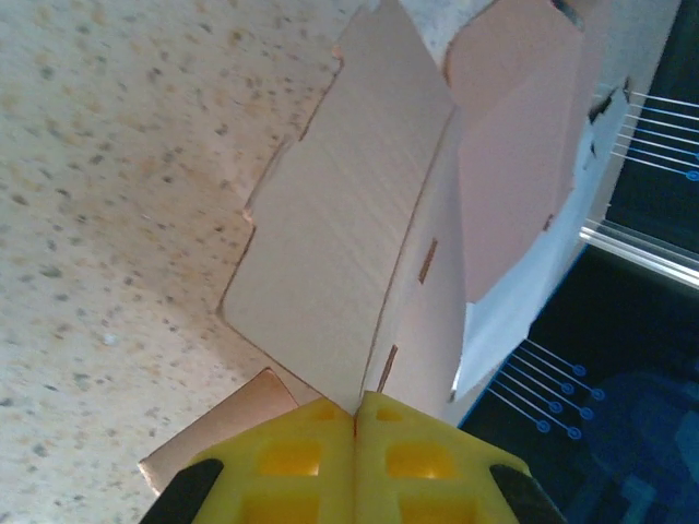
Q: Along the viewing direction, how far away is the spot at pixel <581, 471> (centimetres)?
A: 60.9 centimetres, roughly.
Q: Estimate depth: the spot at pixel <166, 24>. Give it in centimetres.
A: Depth: 10.1 centimetres.
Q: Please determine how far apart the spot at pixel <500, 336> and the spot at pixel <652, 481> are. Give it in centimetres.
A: ~37.4 centimetres
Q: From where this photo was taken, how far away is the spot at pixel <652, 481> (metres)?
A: 0.583 metres.
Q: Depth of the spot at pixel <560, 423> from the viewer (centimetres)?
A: The camera is 65.0 centimetres from the spot at pixel <560, 423>.
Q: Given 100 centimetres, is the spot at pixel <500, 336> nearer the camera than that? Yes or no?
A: Yes.
